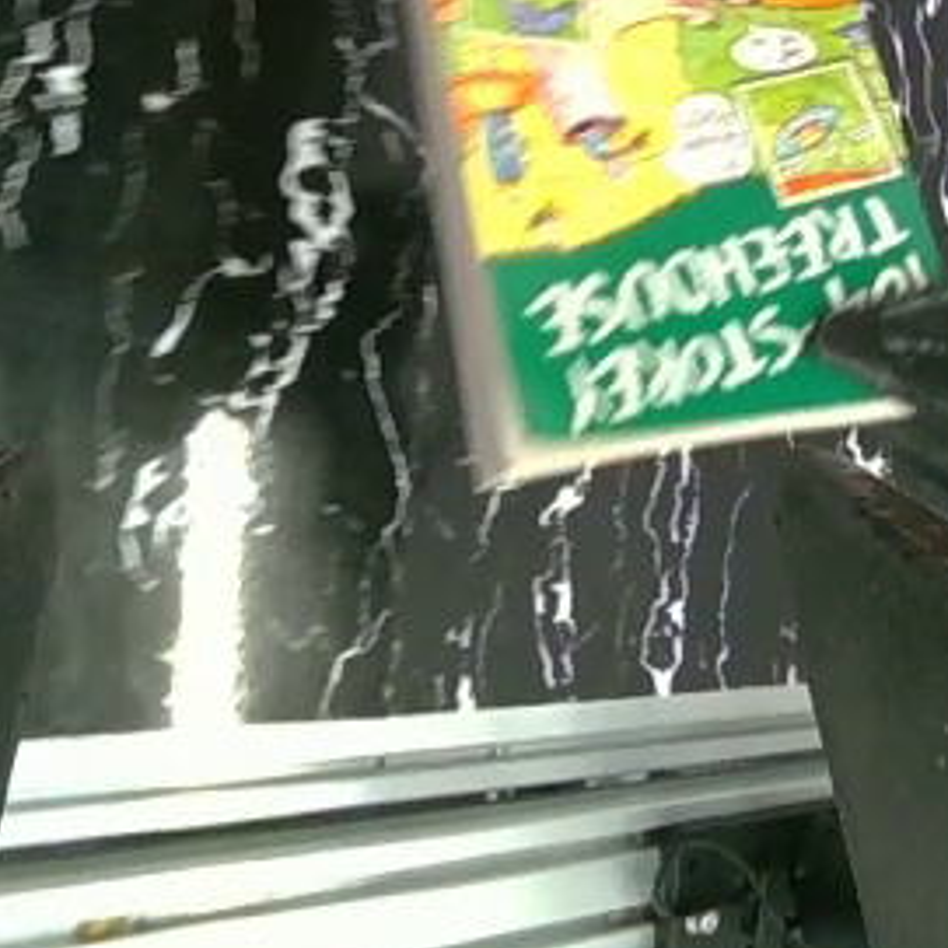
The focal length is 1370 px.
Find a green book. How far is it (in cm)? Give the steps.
Location: (655, 92)
Endpoints: (430, 140), (878, 64)
Span in the image = sqrt((878 - 430)**2 + (140 - 64)**2) = 454 px
True span ~ 13.3 cm
Depth = focal length * true span / span in the image = 1370 * 13.3 / 454 = 40.1 cm
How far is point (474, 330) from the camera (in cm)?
35.3
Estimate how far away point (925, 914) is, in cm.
11.1
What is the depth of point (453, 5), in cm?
37.3
